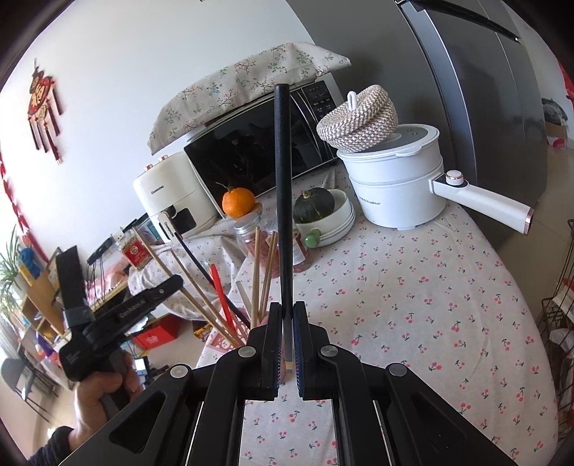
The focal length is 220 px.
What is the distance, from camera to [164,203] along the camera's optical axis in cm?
63.2

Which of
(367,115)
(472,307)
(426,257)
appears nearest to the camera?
(472,307)

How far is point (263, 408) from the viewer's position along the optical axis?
26.5 centimetres

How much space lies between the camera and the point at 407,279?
1.109 feet

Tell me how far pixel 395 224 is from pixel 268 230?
0.870 ft

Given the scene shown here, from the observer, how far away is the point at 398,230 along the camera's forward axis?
441mm

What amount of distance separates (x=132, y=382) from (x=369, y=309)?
339 mm

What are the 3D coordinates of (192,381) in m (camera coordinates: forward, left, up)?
(0.065, 0.035, -0.047)

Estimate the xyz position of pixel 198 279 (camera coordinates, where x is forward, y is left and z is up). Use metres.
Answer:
(0.716, 0.312, -0.096)

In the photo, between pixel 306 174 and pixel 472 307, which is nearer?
pixel 472 307

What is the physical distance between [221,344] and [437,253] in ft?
1.30

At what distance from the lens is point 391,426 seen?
2.00 inches

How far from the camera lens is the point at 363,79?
539 millimetres

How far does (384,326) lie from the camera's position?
0.968ft

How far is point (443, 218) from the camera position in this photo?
39.1 centimetres

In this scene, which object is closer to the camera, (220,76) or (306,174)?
(220,76)

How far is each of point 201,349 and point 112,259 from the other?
25.78 inches
